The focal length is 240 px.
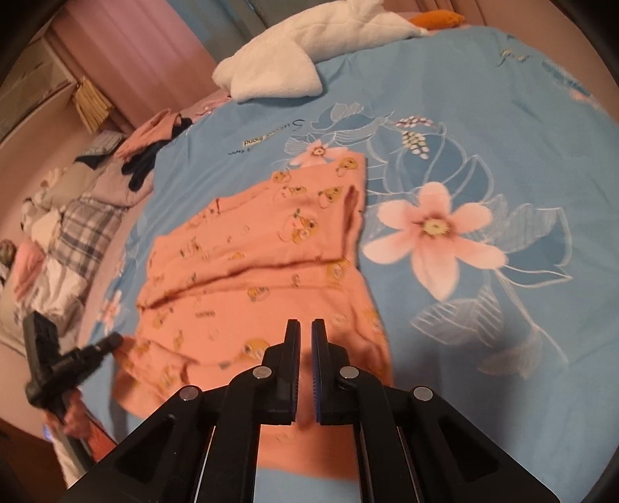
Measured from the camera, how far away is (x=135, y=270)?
420mm

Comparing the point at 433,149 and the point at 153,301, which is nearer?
the point at 433,149

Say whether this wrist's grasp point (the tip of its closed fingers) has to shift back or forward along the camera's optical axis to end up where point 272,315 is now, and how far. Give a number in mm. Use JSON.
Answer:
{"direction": "forward", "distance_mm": 63}

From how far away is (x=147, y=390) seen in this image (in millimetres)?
211

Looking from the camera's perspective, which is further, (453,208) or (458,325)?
(453,208)

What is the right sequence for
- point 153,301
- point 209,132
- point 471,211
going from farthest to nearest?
1. point 209,132
2. point 153,301
3. point 471,211

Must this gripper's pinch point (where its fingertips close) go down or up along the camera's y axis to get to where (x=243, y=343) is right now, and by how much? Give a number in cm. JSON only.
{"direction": "down", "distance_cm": 2.9}

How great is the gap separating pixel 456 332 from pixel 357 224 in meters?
0.116

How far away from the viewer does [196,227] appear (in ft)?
1.130

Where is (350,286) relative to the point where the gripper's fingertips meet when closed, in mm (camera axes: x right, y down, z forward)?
(29, -21, 41)

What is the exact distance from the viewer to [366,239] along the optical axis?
0.191 metres

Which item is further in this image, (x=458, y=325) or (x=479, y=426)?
(x=458, y=325)

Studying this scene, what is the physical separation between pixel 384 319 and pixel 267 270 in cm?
11.6

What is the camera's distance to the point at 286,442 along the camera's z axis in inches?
5.16

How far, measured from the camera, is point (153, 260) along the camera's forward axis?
1.091 feet

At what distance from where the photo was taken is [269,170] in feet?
1.113

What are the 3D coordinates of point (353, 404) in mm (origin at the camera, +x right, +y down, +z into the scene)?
(14, 45, 68)

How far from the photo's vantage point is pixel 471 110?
211 mm

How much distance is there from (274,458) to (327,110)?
493mm

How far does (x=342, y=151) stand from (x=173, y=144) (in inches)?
24.67

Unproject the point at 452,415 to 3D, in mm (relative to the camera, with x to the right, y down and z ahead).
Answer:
(44, 46, 53)

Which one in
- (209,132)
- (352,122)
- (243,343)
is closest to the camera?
(243,343)

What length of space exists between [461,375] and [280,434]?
0.124 metres

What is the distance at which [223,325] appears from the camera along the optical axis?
8.37 inches

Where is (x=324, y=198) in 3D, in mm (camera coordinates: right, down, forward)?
(14, -62, 213)

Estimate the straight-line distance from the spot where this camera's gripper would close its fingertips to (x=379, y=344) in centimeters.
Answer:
4.8

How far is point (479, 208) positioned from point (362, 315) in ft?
0.429
